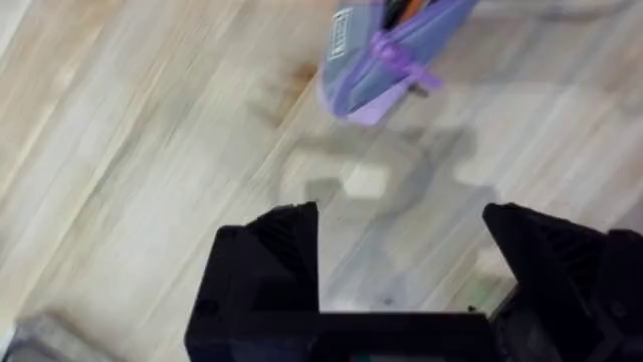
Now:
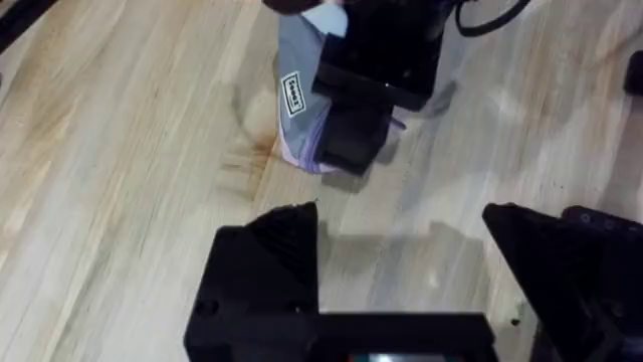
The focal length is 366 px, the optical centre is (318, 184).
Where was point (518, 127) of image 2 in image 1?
[563, 138]
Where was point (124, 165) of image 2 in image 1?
[167, 53]
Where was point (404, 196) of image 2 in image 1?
[419, 169]
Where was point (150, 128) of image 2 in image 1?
[198, 22]
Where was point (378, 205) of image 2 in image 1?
[392, 170]
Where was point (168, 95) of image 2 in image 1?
out of view
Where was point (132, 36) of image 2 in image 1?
out of view
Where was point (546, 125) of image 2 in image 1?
[592, 145]
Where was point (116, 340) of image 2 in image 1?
[135, 209]
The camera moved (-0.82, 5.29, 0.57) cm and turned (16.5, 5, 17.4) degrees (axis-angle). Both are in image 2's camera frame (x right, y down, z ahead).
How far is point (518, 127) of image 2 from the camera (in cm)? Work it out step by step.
Match in image 1: (563, 138)
Lens distortion: small
With the camera's turn undone = (563, 138) rotated by (-16.5, -5, -17.4) degrees = (508, 180)
Parallax in y = 180 - 127 = 53 px
Pixels from centre = 180 - 184 = -4 px
Depth = (focal length * move down - pixels from centre * move ahead) / parallax = (366 * 5.29 - (-4) * 0.57) / 53 = (1936.14 - (-2.28)) / 53 = 1938.42 / 53 = 36.6 cm
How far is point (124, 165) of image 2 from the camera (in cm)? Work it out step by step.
Match in image 1: (167, 53)
Lens distortion: small
With the camera's turn undone = (167, 53) rotated by (-16.5, -5, -17.4) degrees = (119, 214)
Parallax in y = 214 - 165 = 49 px
Pixels from centre = 214 - 184 = 30 px
Depth = (focal length * move down - pixels from centre * move ahead) / parallax = (366 * 5.29 - 30 * 0.57) / 49 = (1936.14 - 17.1) / 49 = 1919.04 / 49 = 39.2 cm
